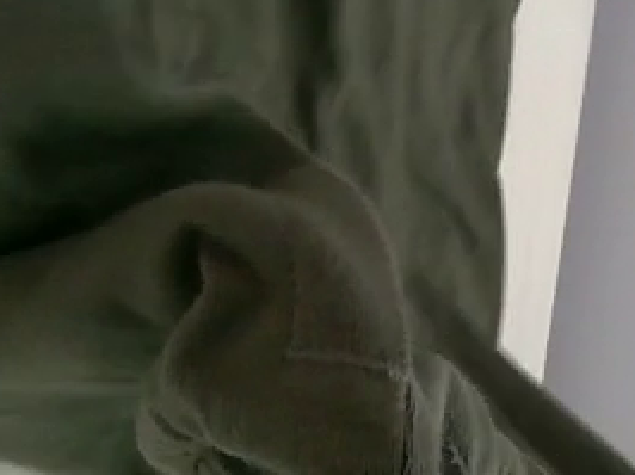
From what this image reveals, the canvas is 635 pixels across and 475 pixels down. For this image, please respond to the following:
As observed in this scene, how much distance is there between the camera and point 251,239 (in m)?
0.145

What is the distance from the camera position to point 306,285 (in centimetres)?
13.6

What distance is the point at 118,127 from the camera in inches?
8.31

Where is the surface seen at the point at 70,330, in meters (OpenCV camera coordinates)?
(-0.046, 0.017, 0.177)

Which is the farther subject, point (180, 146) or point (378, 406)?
point (180, 146)

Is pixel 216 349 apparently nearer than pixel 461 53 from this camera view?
Yes

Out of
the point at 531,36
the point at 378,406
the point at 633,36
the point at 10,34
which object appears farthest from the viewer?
the point at 633,36

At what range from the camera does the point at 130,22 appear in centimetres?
21.3

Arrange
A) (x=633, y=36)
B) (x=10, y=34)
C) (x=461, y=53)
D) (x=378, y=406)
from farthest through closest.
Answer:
(x=633, y=36), (x=461, y=53), (x=10, y=34), (x=378, y=406)

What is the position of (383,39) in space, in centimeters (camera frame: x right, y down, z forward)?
(2.4, -7.3, 35.8)

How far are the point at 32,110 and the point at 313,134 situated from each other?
13.5 centimetres

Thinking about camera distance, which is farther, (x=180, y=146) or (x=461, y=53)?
(x=461, y=53)

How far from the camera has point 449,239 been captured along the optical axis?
0.438m

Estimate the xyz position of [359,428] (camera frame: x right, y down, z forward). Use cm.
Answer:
(0.5, 2.4, 11.9)

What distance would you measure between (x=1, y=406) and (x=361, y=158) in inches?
7.24

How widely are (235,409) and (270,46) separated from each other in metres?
0.181

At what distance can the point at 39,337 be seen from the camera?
0.180m

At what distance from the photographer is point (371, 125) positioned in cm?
35.9

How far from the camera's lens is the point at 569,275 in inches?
33.10

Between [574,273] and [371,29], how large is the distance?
545mm

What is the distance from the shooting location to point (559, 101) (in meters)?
0.692

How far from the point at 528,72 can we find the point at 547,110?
7.1 cm
